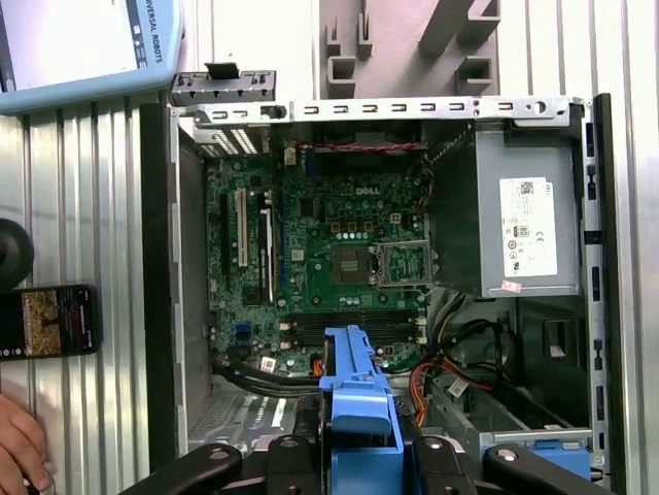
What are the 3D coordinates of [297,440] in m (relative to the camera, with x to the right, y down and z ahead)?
(-0.009, 0.050, 0.108)

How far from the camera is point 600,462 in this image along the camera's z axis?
0.311 m

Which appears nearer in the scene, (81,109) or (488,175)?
(488,175)

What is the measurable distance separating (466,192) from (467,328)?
0.618 ft

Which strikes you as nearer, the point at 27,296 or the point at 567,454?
the point at 567,454

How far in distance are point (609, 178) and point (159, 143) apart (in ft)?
1.120

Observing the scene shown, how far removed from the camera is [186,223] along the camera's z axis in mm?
383

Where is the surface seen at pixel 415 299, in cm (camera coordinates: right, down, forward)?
(9.7, 5.3, 45.9)

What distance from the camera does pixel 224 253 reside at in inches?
17.82

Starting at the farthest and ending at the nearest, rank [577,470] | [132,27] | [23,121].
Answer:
1. [23,121]
2. [132,27]
3. [577,470]

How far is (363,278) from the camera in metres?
0.458

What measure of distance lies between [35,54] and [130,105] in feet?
0.352

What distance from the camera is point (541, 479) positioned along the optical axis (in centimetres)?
9.5

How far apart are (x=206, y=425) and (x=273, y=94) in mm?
295

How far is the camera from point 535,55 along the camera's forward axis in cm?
48.2

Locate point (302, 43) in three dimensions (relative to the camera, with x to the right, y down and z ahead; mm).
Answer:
(-32, -244, 475)

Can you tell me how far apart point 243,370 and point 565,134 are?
34.6cm

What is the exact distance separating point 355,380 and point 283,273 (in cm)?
30.3

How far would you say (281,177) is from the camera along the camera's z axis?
459 millimetres

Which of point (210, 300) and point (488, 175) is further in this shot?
point (210, 300)

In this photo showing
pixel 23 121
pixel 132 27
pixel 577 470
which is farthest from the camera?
pixel 23 121

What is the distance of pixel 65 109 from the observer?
0.473m

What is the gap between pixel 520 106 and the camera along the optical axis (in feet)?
1.009
